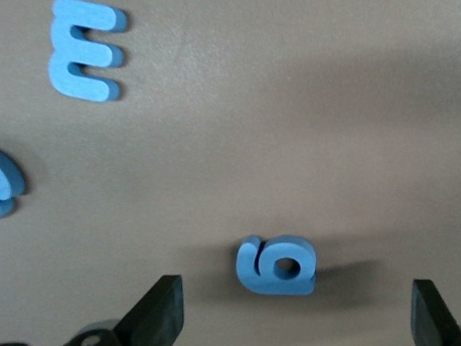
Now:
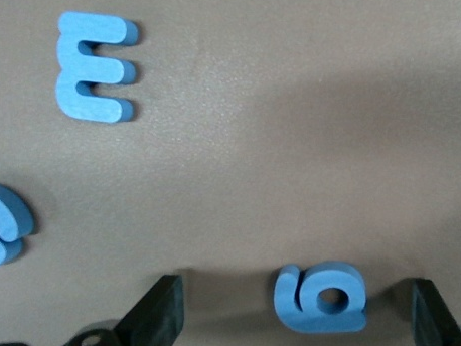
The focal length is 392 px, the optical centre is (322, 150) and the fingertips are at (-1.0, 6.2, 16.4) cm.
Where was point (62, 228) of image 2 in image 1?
[51, 191]
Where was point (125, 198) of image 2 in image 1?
[109, 168]
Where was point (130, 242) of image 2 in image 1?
[112, 207]
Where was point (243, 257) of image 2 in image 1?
[211, 227]
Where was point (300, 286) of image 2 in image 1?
[259, 255]
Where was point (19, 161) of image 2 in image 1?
[12, 128]
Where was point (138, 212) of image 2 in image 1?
[120, 181]
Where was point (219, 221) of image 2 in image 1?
[193, 195]
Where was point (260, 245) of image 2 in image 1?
[228, 217]
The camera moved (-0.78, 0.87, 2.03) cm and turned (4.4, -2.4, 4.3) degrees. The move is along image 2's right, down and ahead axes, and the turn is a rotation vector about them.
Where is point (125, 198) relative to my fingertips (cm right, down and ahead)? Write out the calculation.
Match in image 1: (109, 168)
Lens distortion: small
Without the rotation = (109, 168) rotated by (-4.4, 2.4, -4.3) degrees = (131, 213)
Disparity in y = 213 - 198 = 15 px
Pixels from centre = 213 - 150 = 63 px
Depth = (focal length * move down - pixels from centre * move ahead) / disparity = (392 * 0.87 - 63 * 2.03) / 15 = (341.04 - 127.89) / 15 = 213.15 / 15 = 14.2 cm
Right of the camera = (x - centre x) * depth / focal length = (125 - 322) * 14.2 / 392 = -7.1 cm
Down from the camera = (y - centre y) * depth / focal length = (198 - 150) * 14.2 / 392 = 1.7 cm
Offset = (right, down, depth) - fingertips = (-7.1, 1.7, 14.2) - (-1.0, 6.2, 16.4) = (-6.1, -4.5, -2.2) cm
Between the fingers? no
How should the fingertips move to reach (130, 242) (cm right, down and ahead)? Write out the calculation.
Match in image 1: (112, 207)
Lens distortion: small, but the shift is too small to rely on once the turn is undone
Depth ~ 14.8 cm
Right of the camera = (x - centre x) * depth / focal length = (130 - 322) * 14.8 / 392 = -7.2 cm
Down from the camera = (y - centre y) * depth / focal length = (242 - 150) * 14.8 / 392 = 3.5 cm
Offset = (right, down, depth) - fingertips = (-7.2, 3.5, 14.8) - (-1.0, 6.2, 16.4) = (-6.2, -2.7, -1.6) cm
Between the fingers? no
